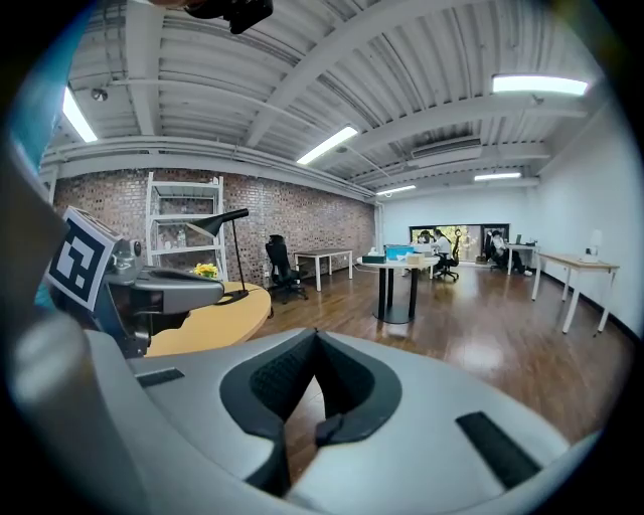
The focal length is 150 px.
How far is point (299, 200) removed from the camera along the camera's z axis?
3614mm

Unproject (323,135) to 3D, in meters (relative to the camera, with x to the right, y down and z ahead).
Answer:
(0.118, -2.209, 2.496)

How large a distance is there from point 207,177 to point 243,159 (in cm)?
71.7

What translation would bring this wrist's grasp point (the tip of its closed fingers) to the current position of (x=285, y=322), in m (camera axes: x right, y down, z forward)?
(-0.410, 0.880, 1.734)

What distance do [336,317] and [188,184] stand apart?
265.4 centimetres

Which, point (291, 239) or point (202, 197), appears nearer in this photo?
point (202, 197)

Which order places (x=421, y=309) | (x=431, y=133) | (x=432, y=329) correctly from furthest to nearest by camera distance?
1. (x=431, y=133)
2. (x=421, y=309)
3. (x=432, y=329)

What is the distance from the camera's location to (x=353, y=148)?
264.6cm

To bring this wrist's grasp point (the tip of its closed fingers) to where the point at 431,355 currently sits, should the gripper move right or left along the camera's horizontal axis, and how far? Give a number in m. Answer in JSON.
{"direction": "right", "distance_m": 1.011}

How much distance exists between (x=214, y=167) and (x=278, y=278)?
2.33m

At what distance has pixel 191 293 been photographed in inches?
5.21

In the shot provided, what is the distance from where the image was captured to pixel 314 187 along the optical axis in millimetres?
3883

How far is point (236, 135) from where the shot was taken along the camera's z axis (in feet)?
7.12

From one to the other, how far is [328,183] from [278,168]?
5.540ft

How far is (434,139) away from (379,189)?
10.810 ft

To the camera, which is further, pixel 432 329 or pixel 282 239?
pixel 282 239

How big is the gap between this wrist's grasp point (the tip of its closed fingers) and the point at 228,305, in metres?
0.73

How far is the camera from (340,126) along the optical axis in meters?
2.24

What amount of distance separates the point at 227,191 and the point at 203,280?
2998 millimetres

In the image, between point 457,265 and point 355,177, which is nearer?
point 457,265

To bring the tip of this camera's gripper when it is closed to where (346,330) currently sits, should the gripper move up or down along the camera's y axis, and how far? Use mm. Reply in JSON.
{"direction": "down", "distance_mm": 860}

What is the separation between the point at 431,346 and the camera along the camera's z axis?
110.8 centimetres

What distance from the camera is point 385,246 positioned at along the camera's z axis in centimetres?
216.3

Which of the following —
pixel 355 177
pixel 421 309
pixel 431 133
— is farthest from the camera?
pixel 355 177

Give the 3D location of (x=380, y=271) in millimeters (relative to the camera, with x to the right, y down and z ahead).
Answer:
(765, 247, 1741)

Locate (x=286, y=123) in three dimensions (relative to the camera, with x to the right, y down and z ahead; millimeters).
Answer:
(-521, -2142, 2081)

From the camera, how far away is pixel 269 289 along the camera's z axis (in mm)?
3099
